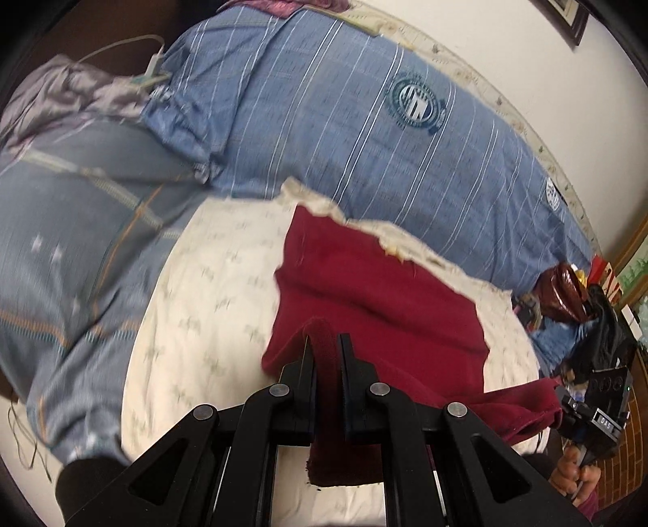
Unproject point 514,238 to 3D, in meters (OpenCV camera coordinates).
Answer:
(0.595, -0.119, 0.626)

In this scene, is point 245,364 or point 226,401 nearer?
point 226,401

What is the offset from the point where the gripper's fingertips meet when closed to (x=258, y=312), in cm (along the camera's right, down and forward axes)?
(-8.6, 1.2, 18.7)

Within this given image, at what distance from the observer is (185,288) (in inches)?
11.76

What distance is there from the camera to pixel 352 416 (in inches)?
2.72

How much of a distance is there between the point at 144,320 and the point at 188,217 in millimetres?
240

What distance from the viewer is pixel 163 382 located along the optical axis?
0.204 meters

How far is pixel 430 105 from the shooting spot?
1.512 feet

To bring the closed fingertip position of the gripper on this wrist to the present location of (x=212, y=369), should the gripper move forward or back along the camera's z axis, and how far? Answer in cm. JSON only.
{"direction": "forward", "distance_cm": 10.8}

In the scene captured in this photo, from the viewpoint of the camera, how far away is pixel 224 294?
315 millimetres

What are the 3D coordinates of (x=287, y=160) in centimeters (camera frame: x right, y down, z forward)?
(-7.9, -23.9, 48.0)

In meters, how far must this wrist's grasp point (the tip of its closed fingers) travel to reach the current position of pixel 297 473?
0.175

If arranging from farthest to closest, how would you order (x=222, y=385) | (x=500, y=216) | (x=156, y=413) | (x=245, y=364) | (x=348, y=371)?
(x=500, y=216) → (x=245, y=364) → (x=222, y=385) → (x=156, y=413) → (x=348, y=371)

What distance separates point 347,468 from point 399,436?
0.142 feet

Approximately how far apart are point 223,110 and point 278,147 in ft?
0.480

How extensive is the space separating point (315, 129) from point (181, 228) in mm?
333

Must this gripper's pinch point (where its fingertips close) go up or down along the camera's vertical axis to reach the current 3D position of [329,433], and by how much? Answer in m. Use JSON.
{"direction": "down", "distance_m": 0.025}

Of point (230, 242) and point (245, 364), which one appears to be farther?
point (230, 242)

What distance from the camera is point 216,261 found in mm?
351

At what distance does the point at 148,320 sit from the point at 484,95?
0.936 metres

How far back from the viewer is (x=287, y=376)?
3.49 inches

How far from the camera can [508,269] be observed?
2.199 ft

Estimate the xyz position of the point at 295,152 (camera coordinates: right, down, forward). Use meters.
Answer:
(-0.063, -0.258, 0.478)

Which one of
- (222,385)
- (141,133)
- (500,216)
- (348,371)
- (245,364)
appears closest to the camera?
(348,371)

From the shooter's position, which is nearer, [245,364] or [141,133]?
[245,364]

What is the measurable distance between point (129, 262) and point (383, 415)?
35.4 centimetres

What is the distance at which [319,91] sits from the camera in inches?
16.98
